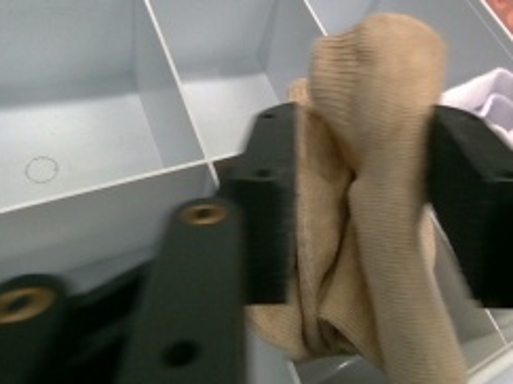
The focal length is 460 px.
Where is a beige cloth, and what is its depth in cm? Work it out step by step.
Position in the image: (364, 309)
Edge pixels: (337, 37), (358, 350)
Span in pixels = sqrt((358 - 337)^2 + (350 - 37)^2) = 314 px
Real span ≈ 6.7 cm
Depth = focal length * real span / span in pixels = 460 * 6.7 / 314 = 9.8 cm
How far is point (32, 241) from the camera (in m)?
0.124
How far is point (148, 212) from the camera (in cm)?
14.1
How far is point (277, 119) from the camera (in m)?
0.100
